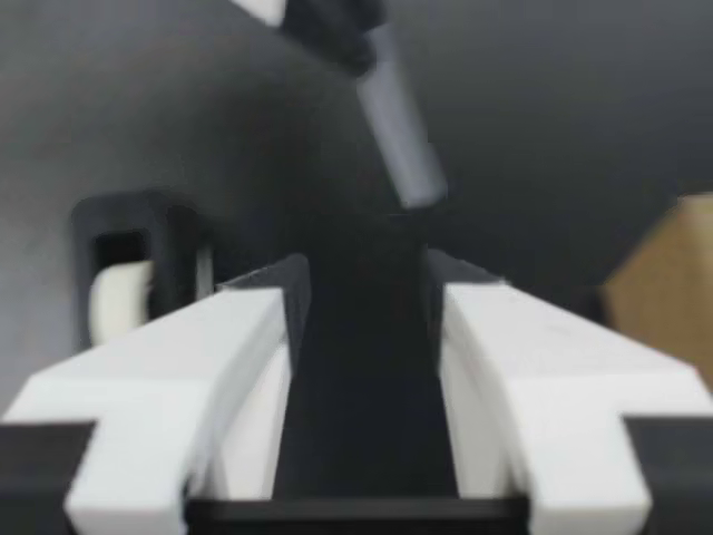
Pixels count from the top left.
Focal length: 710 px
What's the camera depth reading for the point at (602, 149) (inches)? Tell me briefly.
Estimated at 15.8 in.
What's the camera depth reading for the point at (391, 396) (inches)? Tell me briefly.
Estimated at 14.6 in.
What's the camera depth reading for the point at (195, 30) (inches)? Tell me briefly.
Estimated at 17.4 in.
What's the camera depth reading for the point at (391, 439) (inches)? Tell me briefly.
Estimated at 14.3 in.
